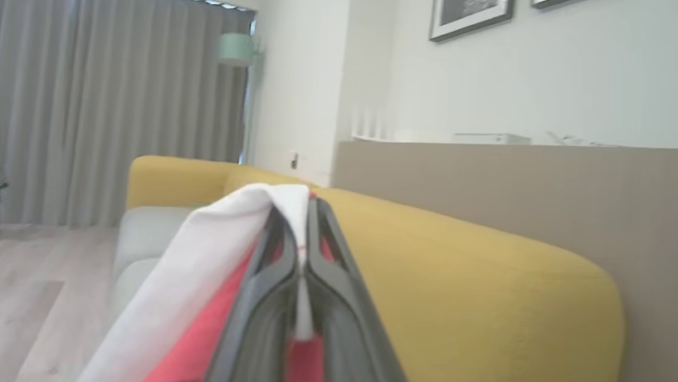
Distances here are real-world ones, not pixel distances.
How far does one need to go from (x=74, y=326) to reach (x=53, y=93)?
2.358 metres

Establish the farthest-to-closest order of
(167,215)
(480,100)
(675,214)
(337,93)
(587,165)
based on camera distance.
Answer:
(167,215) → (337,93) → (480,100) → (587,165) → (675,214)

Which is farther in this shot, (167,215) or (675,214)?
(167,215)

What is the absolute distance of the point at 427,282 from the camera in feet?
2.847

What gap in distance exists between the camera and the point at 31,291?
1832 mm

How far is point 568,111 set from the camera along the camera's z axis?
1.258 meters

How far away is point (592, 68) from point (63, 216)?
3.634 metres

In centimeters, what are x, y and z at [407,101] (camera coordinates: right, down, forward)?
(32.7, -42.9, 197.0)

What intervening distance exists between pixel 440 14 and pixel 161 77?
8.517 ft

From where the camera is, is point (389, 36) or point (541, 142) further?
point (389, 36)

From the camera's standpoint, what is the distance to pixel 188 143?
3581 millimetres

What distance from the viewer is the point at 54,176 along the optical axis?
310.0 cm

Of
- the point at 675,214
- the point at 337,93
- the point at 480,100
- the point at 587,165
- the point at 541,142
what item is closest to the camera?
the point at 675,214

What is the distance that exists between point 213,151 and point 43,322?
7.615 ft

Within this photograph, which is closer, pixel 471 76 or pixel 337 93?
pixel 471 76

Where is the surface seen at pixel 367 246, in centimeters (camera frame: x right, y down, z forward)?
(7.2, 14.5, 108.8)

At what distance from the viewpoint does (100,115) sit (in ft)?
10.564

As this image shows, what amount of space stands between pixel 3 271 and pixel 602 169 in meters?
2.651

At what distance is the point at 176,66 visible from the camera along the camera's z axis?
136.68 inches

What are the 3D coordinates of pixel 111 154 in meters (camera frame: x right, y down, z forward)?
(-1.947, -0.316, 3.290)

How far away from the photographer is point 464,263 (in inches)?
32.03

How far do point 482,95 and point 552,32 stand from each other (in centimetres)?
31.5

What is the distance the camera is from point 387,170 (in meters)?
1.617
